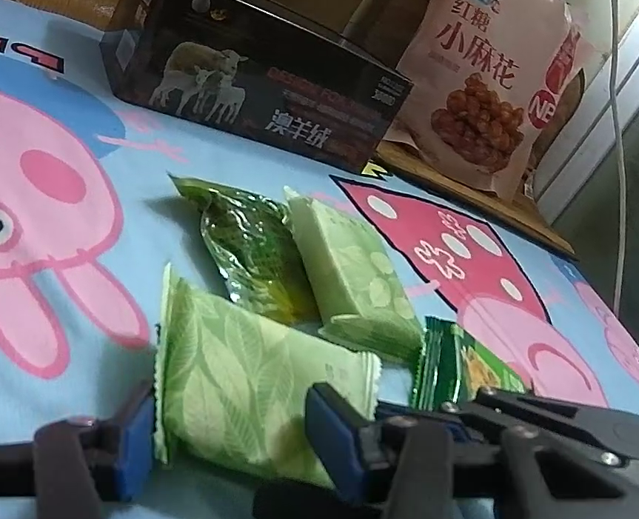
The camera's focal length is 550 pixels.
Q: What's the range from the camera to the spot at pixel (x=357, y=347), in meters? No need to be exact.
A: Approximately 0.23 m.
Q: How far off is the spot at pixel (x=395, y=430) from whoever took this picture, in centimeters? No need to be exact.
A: Approximately 11 cm.
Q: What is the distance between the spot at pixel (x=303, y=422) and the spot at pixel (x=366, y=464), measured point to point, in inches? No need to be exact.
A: Approximately 2 in.
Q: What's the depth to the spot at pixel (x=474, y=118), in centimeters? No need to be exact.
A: Approximately 54 cm.
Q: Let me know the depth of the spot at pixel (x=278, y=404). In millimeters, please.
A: Approximately 154 mm.
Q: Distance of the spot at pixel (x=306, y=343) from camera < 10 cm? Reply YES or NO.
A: NO.
